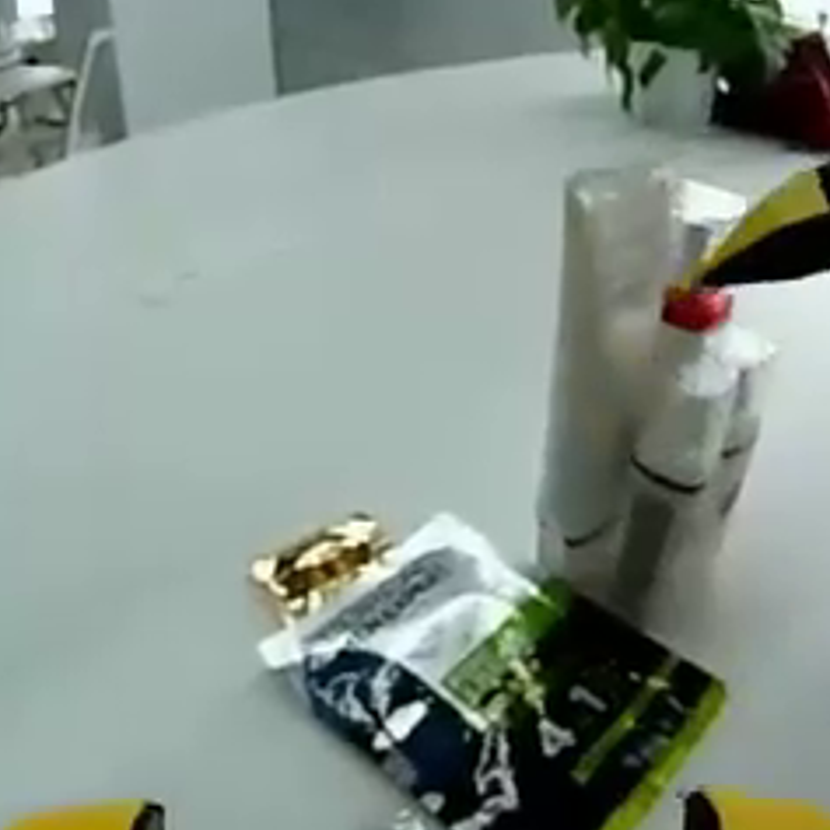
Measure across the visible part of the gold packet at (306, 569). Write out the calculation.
True size ≈ 6.1 cm
Edges: (270, 596), (372, 522)
Size in the image = sqrt((372 - 270)^2 + (596 - 522)^2) = 126 px
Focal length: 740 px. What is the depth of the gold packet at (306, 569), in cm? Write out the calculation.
Depth = focal length * true size / size in the image = 740 * 6.1 / 126 = 35.8 cm
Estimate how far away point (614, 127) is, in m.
0.994
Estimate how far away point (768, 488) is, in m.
0.376
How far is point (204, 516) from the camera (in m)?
0.369
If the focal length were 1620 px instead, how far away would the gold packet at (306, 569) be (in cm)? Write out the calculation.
Depth = focal length * true size / size in the image = 1620 * 6.1 / 126 = 78.4 cm
